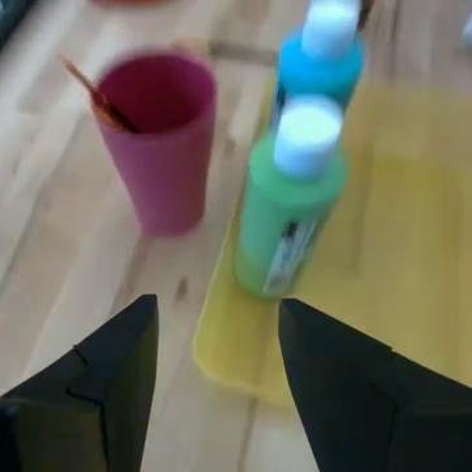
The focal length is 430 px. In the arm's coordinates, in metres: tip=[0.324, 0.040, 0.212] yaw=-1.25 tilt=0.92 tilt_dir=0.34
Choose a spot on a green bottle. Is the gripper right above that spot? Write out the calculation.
Green bottle: pixel (290, 209)
Where the gripper would land: (206, 435)
Gap right in the image ≈ 0.041 m
Gap up in the image ≈ 0.081 m
Image right, in the arm's axes = (cos(yaw), sin(yaw)) = (cos(-1.25), sin(-1.25)) = (0.315, -0.949)
Image up, in the arm's axes = (-sin(yaw), cos(yaw)) = (0.949, 0.315)
Move = gap right × image right + gap up × image up = 0.041 × (0.315, -0.949) + 0.081 × (0.949, 0.315) = (0.090, -0.013) m
Target = tip + move = (0.324, 0.040) + (0.090, -0.013) = (0.414, 0.027) m
Distance to move = √(0.090² + (-0.013)²) = 0.091 m
Lined up (within 0.02 m)? 0.091 ≥ 0.02, so no
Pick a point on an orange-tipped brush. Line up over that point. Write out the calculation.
Orange-tipped brush: pixel (101, 101)
Where the gripper would land: (206, 435)
Gap right in the image ≈ -0.060 m
Gap up in the image ≈ 0.164 m
Image right, in the arm's axes = (cos(yaw), sin(yaw)) = (cos(-1.25), sin(-1.25)) = (0.315, -0.949)
Image up, in the arm's axes = (-sin(yaw), cos(yaw)) = (0.949, 0.315)
Move = gap right × image right + gap up × image up = -0.060 × (0.315, -0.949) + 0.164 × (0.949, 0.315) = (0.137, 0.109) m
Target = tip + move = (0.324, 0.040) + (0.137, 0.109) = (0.461, 0.149) m
Distance to move = √(0.137² + 0.109²) = 0.175 m
Already lined up (within 0.02 m)? 0.175 ≥ 0.02, so no
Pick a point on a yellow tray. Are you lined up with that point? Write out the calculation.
Yellow tray: pixel (413, 262)
Where the gripper would land: (206, 435)
Gap right in the image ≈ 0.164 m
Gap up in the image ≈ 0.119 m
Image right, in the arm's axes = (cos(yaw), sin(yaw)) = (cos(-1.25), sin(-1.25)) = (0.315, -0.949)
Image up, in the arm's axes = (-sin(yaw), cos(yaw)) = (0.949, 0.315)
Move = gap right × image right + gap up × image up = 0.164 × (0.315, -0.949) + 0.119 × (0.949, 0.315) = (0.165, -0.118) m
Target = tip + move = (0.324, 0.040) + (0.165, -0.118) = (0.489, -0.078) m
Distance to move = √(0.165² + (-0.118)²) = 0.203 m
Lined up (within 0.02 m)? 0.203 ≥ 0.02, so no
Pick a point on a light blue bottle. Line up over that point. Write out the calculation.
Light blue bottle: pixel (319, 66)
Where the gripper would land: (206, 435)
Gap right in the image ≈ 0.066 m
Gap up in the image ≈ 0.168 m
Image right, in the arm's axes = (cos(yaw), sin(yaw)) = (cos(-1.25), sin(-1.25)) = (0.315, -0.949)
Image up, in the arm's axes = (-sin(yaw), cos(yaw)) = (0.949, 0.315)
Move = gap right × image right + gap up × image up = 0.066 × (0.315, -0.949) + 0.168 × (0.949, 0.315) = (0.180, -0.010) m
Target = tip + move = (0.324, 0.040) + (0.180, -0.010) = (0.504, 0.030) m
Distance to move = √(0.180² + (-0.010)²) = 0.180 m
Already lined up (within 0.02 m)? 0.180 ≥ 0.02, so no
